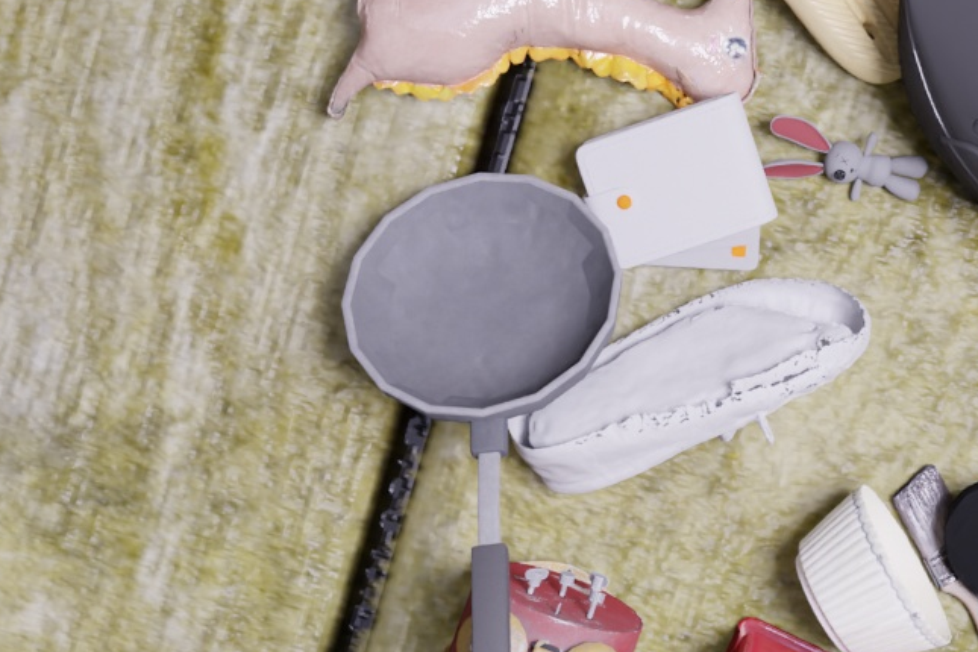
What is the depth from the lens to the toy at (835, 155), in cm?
93.9
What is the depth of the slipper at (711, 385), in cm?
91.4
